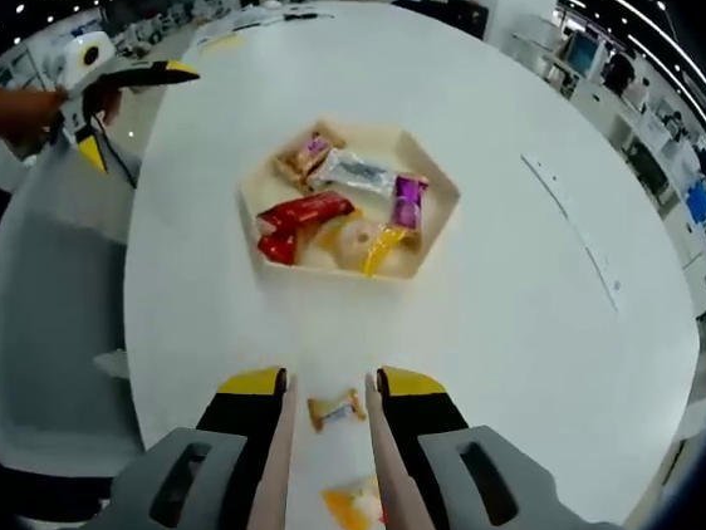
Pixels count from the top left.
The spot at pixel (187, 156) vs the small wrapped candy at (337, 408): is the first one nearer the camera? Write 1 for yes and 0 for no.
0
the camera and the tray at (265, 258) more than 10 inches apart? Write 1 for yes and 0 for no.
0
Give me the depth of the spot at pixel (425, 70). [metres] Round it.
0.47 metres
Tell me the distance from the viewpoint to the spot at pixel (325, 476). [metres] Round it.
0.16 metres
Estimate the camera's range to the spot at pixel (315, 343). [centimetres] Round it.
21 centimetres
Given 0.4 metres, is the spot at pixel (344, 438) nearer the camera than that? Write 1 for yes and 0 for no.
1
